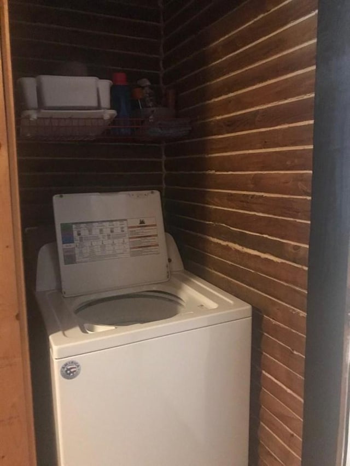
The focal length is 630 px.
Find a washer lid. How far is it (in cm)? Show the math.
Pixel: (109, 241)
Edge pixels: (58, 244), (164, 237)
Size in pixels = √((164 − 58)² + (244 − 237)²) = 106 px
Physical size ≈ 49.8 cm
Depth = focal length × physical size ÷ size in pixels = 630 × 49.8 ÷ 106 = 296.0 cm
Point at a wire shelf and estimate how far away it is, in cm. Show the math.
Pixel: (101, 129)
Edge pixels: (18, 129), (190, 128)
Size in pixels = √((190 − 18)² + (129 − 128)²) = 172 px
Physical size ≈ 79.4 cm
Depth = focal length × physical size ÷ size in pixels = 630 × 79.4 ÷ 172 = 290.8 cm
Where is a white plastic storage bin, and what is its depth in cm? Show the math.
Pixel: (64, 92)
Edge pixels: (19, 92), (109, 93)
Size in pixels = √((109 − 19)² + (93 − 92)²) = 90 px
Physical size ≈ 37.2 cm
Depth = focal length × physical size ÷ size in pixels = 630 × 37.2 ÷ 90 = 260.4 cm
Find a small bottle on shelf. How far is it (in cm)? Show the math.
Pixel: (121, 104)
Edge pixels: (118, 72), (123, 135)
Size in pixels = √((123 − 118)² + (135 − 72)²) = 63 px
Physical size ≈ 29.6 cm
Depth = focal length × physical size ÷ size in pixels = 630 × 29.6 ÷ 63 = 296.0 cm
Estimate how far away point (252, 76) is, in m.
2.579
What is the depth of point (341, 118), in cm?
224.2
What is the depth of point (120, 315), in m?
2.965
